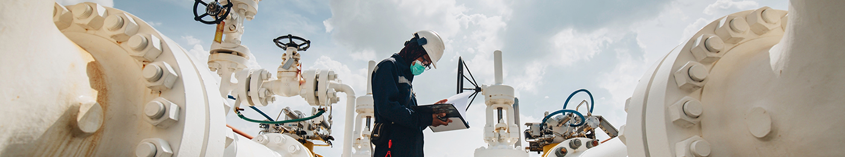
Prompt: Estimate depth: the green hose at 279,121. (in feet) Leave out the unit.
Response: 12.3

Prompt: Which is nearer to us in this shot, the surface at 835,80 or the surface at 680,108?
Response: surface at 835,80

Prompt: distance camera the surface at 127,93
(in feet) Leave out the unit.
Response: 5.0

Prompt: distance camera the surface at 90,12
(in feet) Leave out the unit.
Response: 5.1

Prompt: Estimate how far the surface at 90,12 lies from the green hose at 279,121 in the physical scene. (in feet) Leave out the unit.
Response: 7.4

